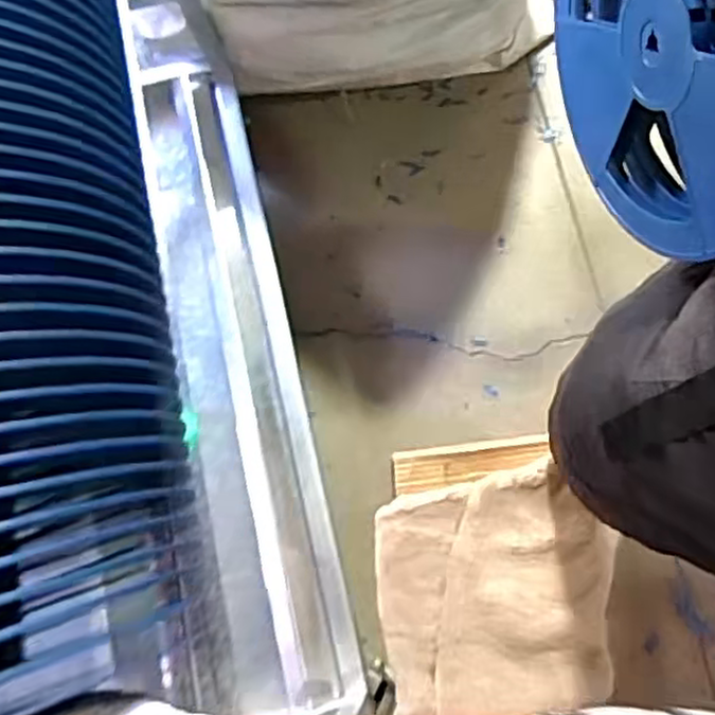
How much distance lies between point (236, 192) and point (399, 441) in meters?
0.470

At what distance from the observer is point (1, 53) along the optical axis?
0.673 meters

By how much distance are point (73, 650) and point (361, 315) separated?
72.9 centimetres

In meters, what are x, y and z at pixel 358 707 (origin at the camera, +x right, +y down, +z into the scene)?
(0.012, 0.416, 1.023)

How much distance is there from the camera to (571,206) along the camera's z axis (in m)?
1.268

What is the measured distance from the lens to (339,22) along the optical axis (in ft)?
3.561

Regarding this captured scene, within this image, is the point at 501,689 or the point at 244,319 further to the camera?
the point at 244,319

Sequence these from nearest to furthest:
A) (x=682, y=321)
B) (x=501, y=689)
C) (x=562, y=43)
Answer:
(x=682, y=321), (x=562, y=43), (x=501, y=689)

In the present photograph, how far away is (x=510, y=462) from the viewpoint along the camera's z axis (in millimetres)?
952

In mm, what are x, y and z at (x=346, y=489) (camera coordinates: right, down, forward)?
(-8, 194, 1214)

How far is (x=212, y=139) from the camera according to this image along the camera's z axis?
1.199m

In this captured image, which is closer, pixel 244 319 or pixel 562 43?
pixel 562 43

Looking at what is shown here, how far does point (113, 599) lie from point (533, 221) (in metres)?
0.881

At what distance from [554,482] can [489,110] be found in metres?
0.718

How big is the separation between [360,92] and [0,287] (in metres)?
0.867

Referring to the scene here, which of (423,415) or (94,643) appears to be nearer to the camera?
(94,643)

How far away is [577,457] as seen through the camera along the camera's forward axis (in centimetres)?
74.3

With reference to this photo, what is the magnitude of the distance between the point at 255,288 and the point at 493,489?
1.504ft

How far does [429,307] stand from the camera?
1.271 m

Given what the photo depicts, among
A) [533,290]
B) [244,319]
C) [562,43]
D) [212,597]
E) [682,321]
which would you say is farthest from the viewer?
[533,290]

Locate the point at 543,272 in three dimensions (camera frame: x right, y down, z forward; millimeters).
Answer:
(322, -143, 1257)

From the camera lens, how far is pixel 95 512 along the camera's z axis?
0.663 m

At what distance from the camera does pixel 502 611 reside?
0.907 meters
